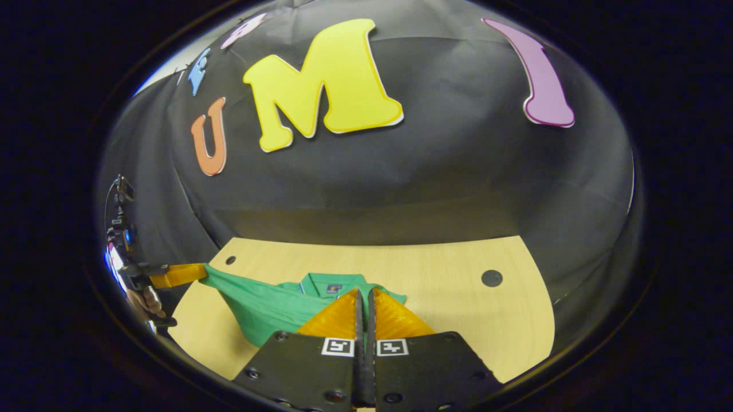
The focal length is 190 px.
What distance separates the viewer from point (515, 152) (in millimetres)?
234

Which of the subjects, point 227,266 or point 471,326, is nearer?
point 471,326

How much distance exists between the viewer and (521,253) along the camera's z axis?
1.134 ft

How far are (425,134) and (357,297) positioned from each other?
0.917 ft

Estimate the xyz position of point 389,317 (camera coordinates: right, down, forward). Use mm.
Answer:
(13, 73, 92)

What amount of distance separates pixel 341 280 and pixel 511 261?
0.44 meters

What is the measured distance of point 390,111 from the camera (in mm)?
260

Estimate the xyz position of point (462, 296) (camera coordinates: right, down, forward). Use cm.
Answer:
(20.2, 20.6, 30.9)

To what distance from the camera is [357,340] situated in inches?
2.65

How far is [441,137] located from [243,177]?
0.51 meters

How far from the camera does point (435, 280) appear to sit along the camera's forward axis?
369 millimetres

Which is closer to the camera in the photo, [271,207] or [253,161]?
[253,161]

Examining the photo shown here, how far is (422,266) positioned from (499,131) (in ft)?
1.22

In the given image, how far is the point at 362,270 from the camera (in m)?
0.44

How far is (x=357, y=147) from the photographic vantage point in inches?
12.43

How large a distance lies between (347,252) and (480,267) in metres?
0.36

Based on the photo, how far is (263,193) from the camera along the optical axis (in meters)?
0.45

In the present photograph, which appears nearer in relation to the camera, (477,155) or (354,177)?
(477,155)

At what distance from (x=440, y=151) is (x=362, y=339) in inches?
12.10

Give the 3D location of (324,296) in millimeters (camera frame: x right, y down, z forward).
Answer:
(-101, 228, 376)

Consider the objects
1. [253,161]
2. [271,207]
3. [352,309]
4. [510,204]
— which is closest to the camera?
[352,309]

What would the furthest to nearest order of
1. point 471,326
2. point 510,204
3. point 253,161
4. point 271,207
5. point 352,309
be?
point 271,207
point 253,161
point 510,204
point 471,326
point 352,309

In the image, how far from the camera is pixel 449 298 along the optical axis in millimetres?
315
